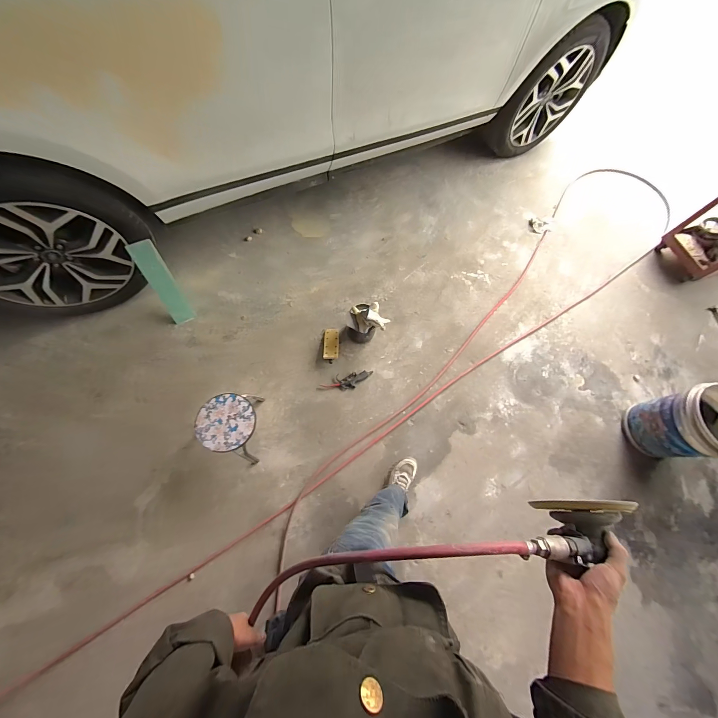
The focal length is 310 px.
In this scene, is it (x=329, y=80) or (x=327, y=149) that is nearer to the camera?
(x=329, y=80)

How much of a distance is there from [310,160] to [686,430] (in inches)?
77.60

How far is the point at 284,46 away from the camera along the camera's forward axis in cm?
107.6

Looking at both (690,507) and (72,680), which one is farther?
(690,507)

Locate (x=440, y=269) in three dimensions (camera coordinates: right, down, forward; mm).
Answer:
(472, -518, 1762)

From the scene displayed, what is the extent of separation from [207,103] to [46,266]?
95.7 cm

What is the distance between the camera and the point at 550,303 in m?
1.702

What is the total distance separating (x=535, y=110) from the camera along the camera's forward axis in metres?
1.772

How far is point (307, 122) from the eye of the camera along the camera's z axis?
1.287 m

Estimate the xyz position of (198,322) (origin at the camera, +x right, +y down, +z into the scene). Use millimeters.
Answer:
(-839, -188, 1592)

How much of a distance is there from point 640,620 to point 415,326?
152.0 centimetres

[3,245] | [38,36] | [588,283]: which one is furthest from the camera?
[588,283]

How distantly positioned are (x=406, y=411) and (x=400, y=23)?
5.710 feet

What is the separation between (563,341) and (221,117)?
188.9 cm

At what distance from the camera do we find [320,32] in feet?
3.417

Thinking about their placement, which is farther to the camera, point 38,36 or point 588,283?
point 588,283

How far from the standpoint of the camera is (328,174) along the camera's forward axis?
155.1cm

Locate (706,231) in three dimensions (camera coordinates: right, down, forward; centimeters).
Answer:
(190.0, -69.7, 166.7)

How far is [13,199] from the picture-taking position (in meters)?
1.036

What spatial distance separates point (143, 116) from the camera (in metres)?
1.033

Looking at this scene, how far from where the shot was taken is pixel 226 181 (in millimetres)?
1381

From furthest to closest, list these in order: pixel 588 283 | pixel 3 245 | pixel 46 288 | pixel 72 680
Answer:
pixel 588 283 → pixel 46 288 → pixel 3 245 → pixel 72 680

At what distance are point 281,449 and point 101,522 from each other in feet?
2.523
